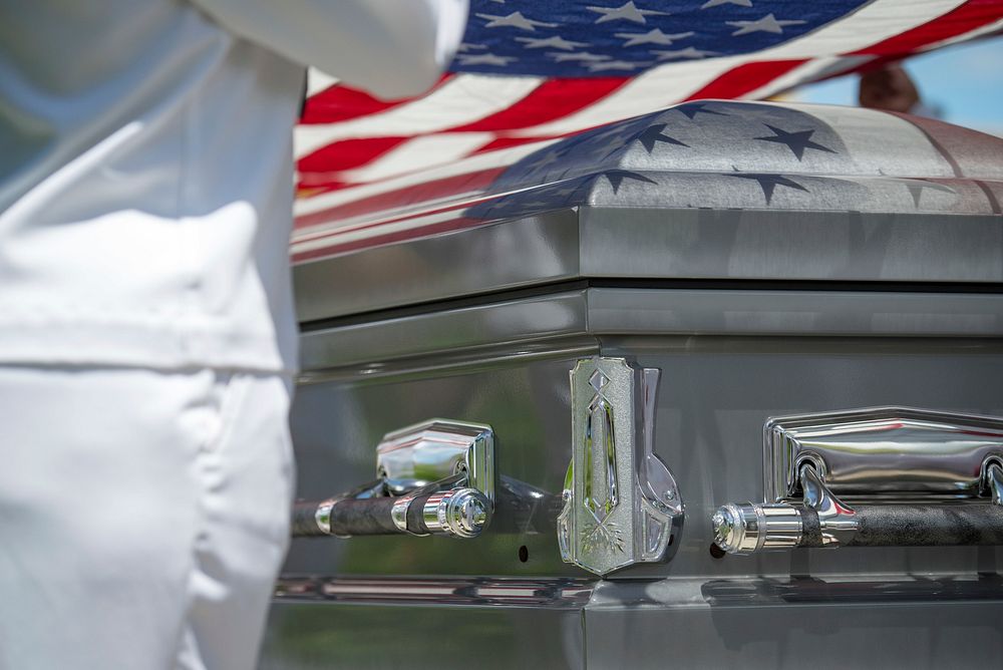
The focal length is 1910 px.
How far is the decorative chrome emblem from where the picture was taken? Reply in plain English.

The camera is 1.87m from the decorative chrome emblem.

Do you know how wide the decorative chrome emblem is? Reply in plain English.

About 0.10m.

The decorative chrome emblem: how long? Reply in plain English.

I'd put the decorative chrome emblem at 0.20m.

